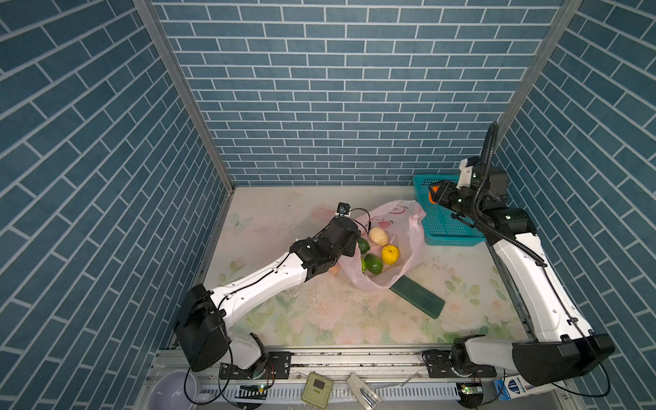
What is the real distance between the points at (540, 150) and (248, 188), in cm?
121.1
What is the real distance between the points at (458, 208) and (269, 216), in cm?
79.3
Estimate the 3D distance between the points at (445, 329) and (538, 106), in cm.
81.2
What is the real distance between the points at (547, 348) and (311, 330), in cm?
62.6
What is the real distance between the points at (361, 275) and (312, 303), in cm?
24.1
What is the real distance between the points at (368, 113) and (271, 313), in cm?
81.9
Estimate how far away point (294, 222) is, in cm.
110.9
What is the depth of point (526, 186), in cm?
90.3
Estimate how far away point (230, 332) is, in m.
0.528
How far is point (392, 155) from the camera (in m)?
1.153
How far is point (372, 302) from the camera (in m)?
0.881
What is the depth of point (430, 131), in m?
1.047
